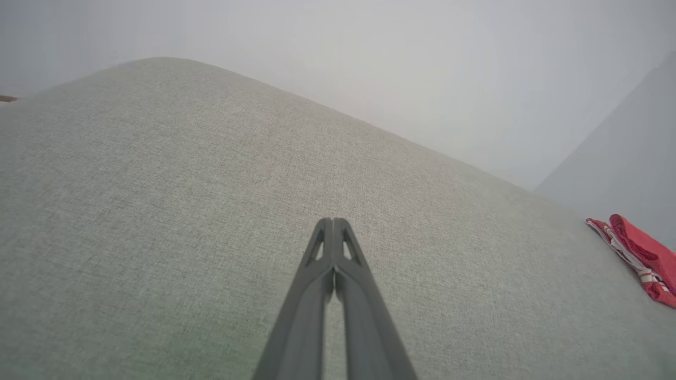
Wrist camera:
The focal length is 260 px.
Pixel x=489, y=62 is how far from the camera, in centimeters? 57.4cm.
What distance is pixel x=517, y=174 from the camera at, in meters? 0.750m.
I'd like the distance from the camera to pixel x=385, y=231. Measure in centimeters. 25.3cm.
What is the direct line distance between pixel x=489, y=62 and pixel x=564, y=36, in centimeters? 15.1cm.
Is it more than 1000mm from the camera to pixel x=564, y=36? Nope.
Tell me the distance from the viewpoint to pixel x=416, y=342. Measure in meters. 0.188m.
